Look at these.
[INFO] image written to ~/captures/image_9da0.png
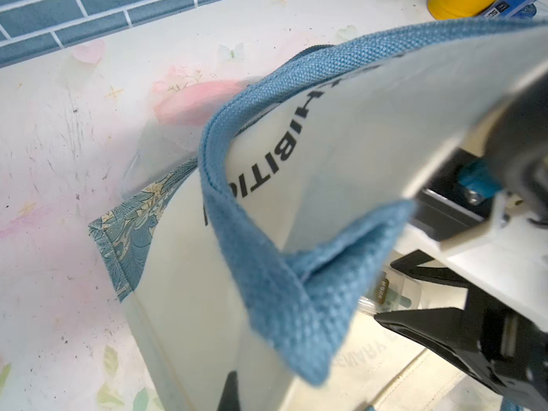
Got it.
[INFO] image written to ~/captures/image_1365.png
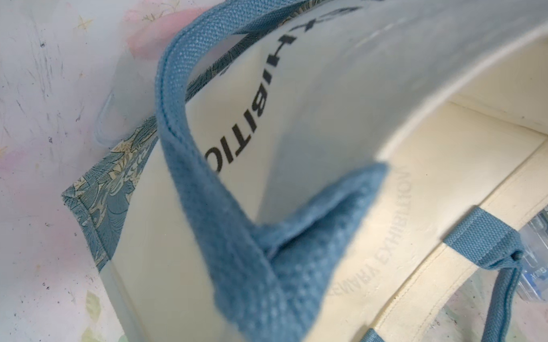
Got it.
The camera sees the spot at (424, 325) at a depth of 27 cm.
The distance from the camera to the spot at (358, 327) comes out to 26 cm.
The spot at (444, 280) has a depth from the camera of 27 cm.
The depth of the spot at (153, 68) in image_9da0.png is 41 cm.
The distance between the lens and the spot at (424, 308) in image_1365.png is 27 cm.
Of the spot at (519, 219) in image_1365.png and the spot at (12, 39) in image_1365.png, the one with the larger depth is the spot at (12, 39) in image_1365.png.
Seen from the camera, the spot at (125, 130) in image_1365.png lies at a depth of 31 cm.
